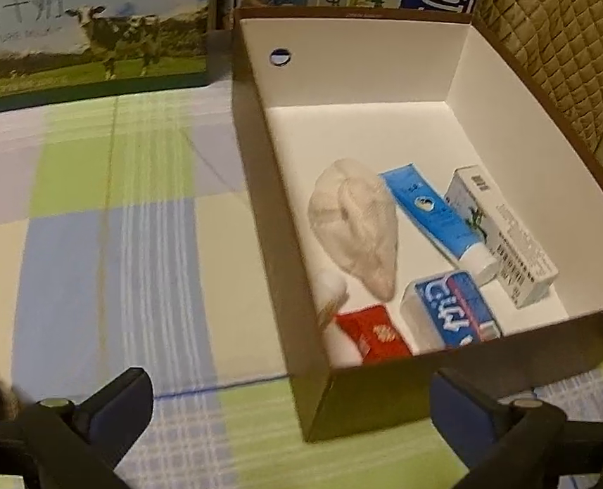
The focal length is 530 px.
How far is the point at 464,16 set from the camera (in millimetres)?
480

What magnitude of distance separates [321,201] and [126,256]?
0.16m

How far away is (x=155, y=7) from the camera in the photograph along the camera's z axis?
449 millimetres

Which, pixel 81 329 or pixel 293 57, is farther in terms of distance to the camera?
pixel 293 57

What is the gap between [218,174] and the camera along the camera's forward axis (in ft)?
1.51

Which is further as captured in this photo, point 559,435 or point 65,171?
point 65,171

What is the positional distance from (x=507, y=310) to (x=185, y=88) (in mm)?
389

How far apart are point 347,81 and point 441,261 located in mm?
214

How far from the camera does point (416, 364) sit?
244 mm

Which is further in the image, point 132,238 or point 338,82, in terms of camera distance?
point 338,82

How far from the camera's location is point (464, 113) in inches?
21.01

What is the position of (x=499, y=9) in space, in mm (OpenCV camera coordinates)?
(269, -319, 625)

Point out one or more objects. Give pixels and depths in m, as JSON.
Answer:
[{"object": "red sachet", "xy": [372, 335], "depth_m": 0.351}, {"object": "blue tube", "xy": [430, 218], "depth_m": 0.436}, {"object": "long white carton", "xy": [507, 237], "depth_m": 0.396}]

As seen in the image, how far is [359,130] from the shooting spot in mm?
517

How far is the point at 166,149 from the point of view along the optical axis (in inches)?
18.69

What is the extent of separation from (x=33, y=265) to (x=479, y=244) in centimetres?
35.4

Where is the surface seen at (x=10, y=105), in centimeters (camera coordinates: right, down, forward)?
(-30.6, -14.9, 48.1)

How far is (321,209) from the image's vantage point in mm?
396
